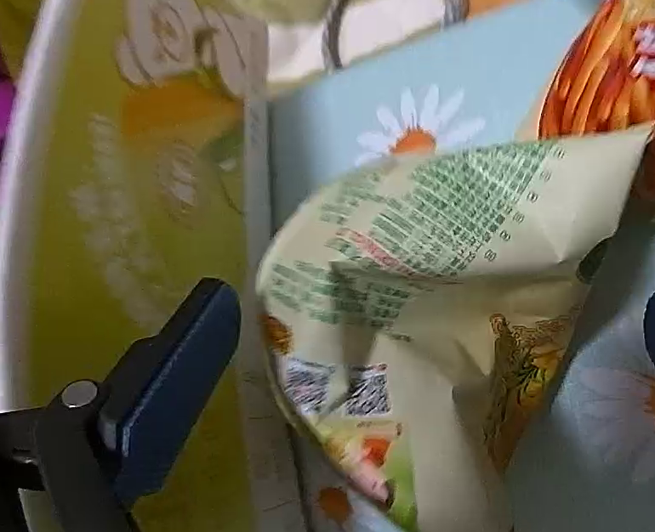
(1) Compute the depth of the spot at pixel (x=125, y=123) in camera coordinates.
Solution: approximately 14.4 cm
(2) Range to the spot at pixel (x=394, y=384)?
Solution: approximately 10.8 cm
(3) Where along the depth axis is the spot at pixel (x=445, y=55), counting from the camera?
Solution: approximately 19.6 cm
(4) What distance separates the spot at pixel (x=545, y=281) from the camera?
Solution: approximately 10.8 cm
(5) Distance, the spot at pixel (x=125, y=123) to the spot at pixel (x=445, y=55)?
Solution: approximately 12.8 cm
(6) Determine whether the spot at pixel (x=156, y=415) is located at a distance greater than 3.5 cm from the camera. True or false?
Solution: true
